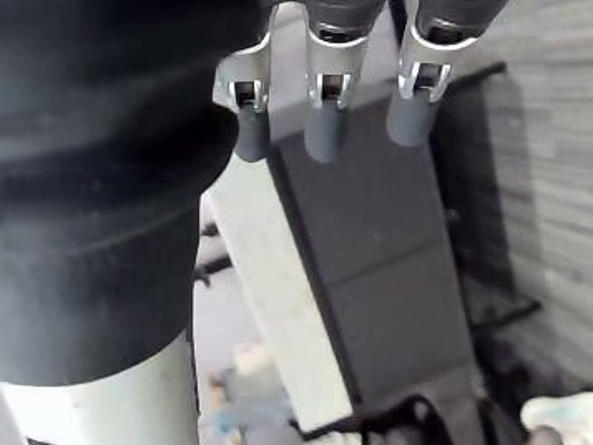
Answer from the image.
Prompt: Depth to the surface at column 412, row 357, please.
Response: 4.3 ft

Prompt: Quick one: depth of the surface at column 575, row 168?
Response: 3.6 ft

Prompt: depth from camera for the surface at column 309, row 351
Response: 4.0 ft

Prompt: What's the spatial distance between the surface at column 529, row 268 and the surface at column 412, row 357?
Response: 1.4 ft

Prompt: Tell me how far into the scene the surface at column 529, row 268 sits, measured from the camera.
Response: 4.6 ft

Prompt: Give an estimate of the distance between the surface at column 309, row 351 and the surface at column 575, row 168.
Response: 2.3 ft

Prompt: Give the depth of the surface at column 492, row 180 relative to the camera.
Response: 4.7 ft

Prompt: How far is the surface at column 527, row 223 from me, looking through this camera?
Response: 4.4 ft

